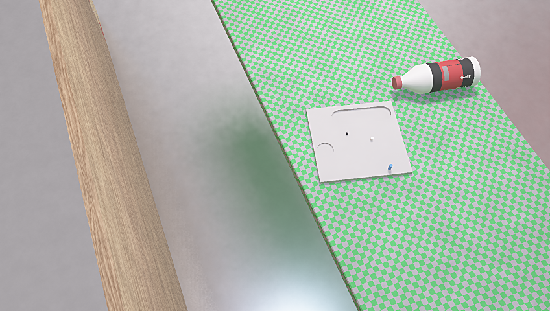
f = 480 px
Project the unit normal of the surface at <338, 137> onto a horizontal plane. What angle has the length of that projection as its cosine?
90 degrees
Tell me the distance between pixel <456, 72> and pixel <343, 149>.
12.5 in
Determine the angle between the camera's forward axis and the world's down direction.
30 degrees
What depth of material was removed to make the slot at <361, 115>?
0.2 in
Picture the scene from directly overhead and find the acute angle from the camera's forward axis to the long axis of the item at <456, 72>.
78 degrees
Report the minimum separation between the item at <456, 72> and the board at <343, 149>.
1.0 in
